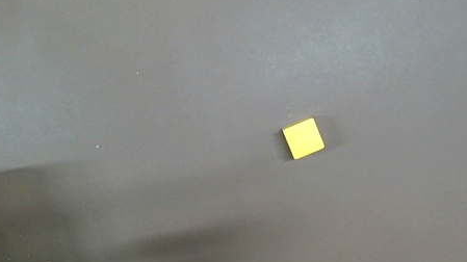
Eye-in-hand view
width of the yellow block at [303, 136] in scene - 5.2 cm
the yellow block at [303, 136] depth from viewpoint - 65.3 cm
